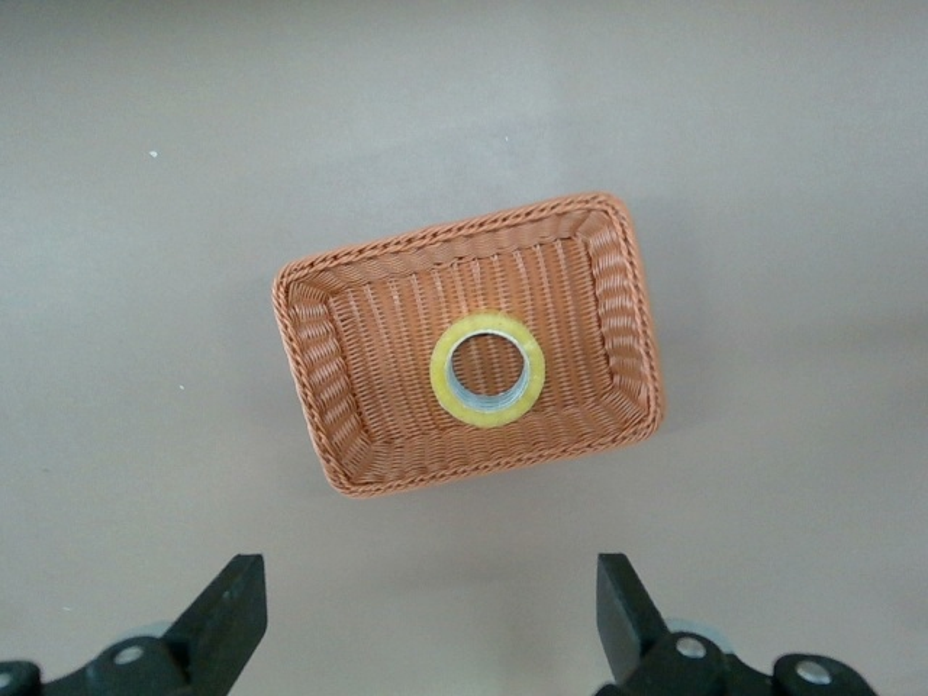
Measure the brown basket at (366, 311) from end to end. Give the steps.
Actual size ≈ 34.3 cm
Endpoints: (298, 386), (649, 308)
Size in the image = √((649 − 298)² + (386 − 308)²) = 360 px
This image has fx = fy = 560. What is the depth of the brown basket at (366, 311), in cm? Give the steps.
Depth = focal length × actual size ÷ size in the image = 560 × 34.3 ÷ 360 = 53.4 cm
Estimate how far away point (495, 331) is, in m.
0.544
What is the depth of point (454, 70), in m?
0.548
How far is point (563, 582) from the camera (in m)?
0.642
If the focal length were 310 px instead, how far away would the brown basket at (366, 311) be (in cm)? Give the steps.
Depth = focal length × actual size ÷ size in the image = 310 × 34.3 ÷ 360 = 29.5 cm
